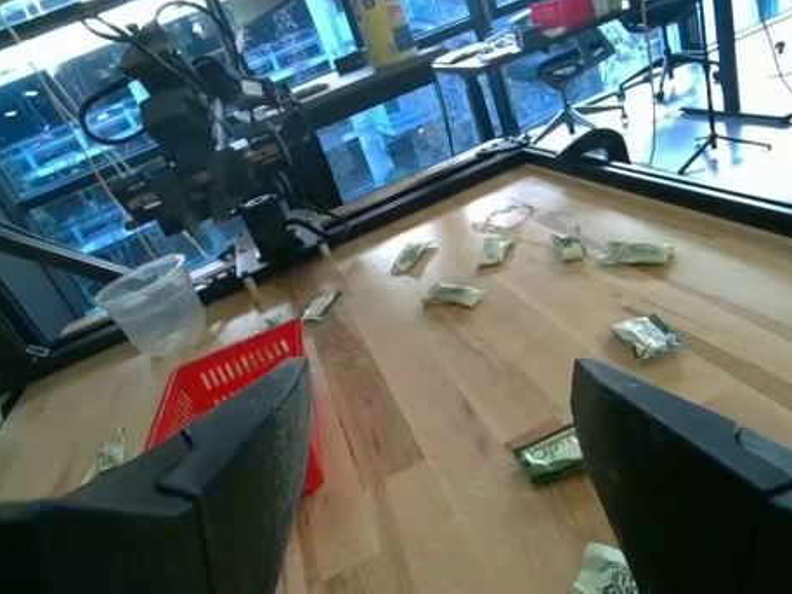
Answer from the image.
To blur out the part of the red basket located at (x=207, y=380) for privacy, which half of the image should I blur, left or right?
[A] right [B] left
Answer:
B
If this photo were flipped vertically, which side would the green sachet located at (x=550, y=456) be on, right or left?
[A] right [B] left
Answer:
A
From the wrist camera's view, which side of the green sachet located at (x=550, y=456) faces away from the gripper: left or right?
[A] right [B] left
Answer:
A
